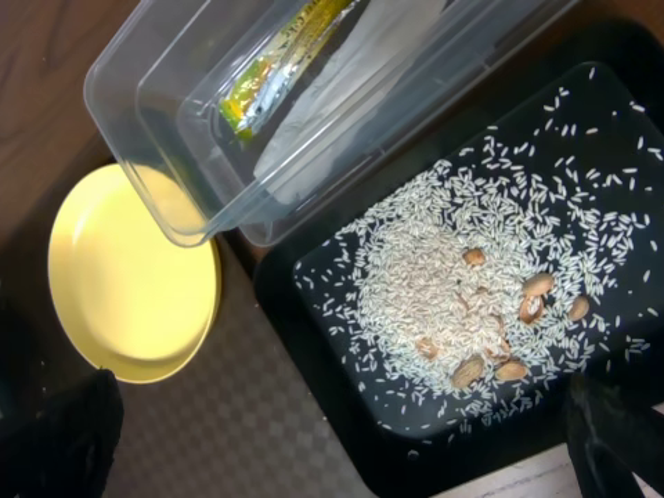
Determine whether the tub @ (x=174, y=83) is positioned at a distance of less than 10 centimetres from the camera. no
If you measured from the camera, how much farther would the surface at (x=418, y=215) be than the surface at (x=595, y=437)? Roughly 21.8 centimetres farther from the camera.
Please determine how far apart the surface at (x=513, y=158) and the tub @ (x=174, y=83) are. Straight line: 23.3 centimetres.
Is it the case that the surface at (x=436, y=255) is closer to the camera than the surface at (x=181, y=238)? no
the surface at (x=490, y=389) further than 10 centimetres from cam yes
